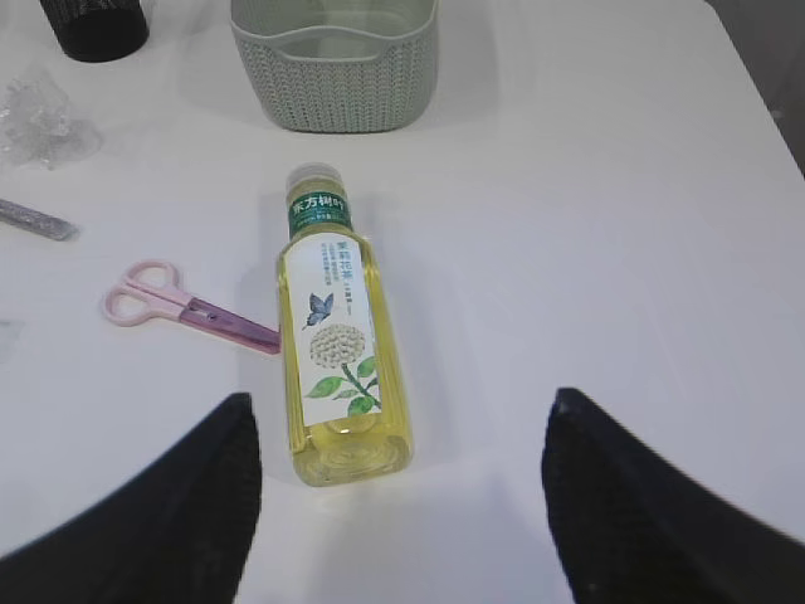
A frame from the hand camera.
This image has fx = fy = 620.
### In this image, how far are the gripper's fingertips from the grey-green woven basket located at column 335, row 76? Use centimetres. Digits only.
36.9

